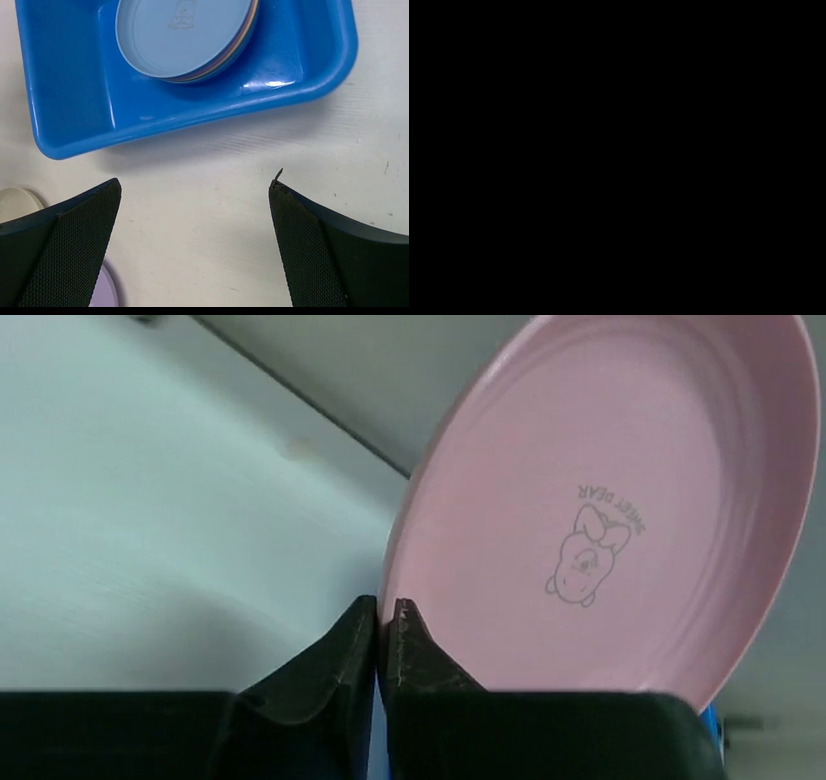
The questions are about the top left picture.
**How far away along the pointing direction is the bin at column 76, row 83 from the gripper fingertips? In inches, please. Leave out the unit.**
10

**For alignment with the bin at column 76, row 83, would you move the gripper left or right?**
left

